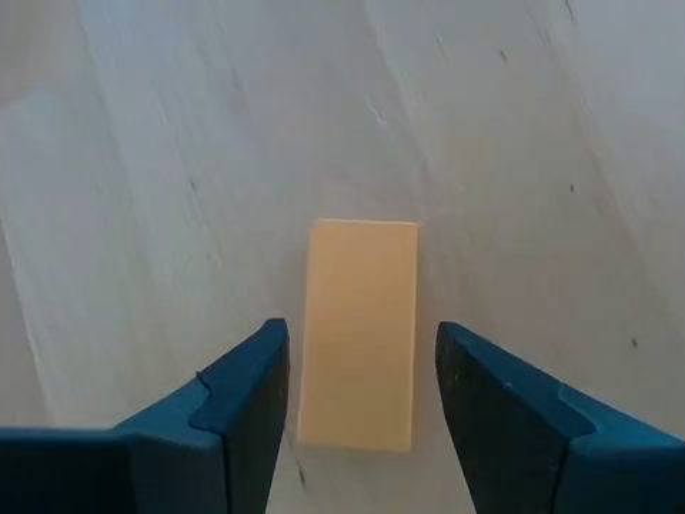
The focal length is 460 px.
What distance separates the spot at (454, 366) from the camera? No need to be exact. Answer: about 94 millimeters
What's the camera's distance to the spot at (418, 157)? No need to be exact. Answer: about 147 millimeters
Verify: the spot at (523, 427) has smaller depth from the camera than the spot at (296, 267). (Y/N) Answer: Y
